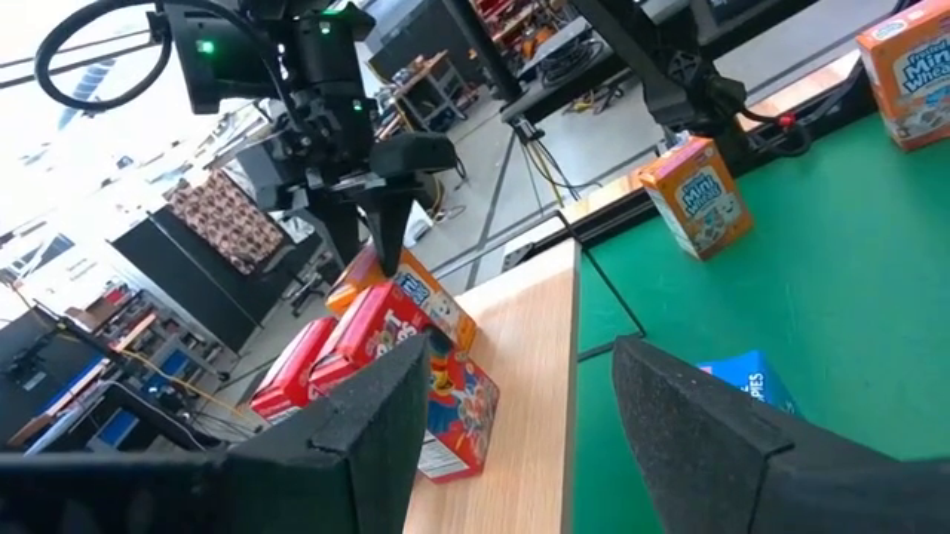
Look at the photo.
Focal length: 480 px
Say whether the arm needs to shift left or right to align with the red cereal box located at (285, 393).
My answer: left.

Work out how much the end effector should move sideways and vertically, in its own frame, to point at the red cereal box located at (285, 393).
You'd move 13.3 centimeters left and 12.1 centimeters down.

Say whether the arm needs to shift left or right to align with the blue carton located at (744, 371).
My answer: right.

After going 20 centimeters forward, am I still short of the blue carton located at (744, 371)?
No

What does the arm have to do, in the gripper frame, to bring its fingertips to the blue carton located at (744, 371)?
You'd move 14.0 centimeters right, 9.1 centimeters down and 14.0 centimeters forward.

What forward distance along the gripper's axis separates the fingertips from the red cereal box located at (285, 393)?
About 16.2 centimeters.

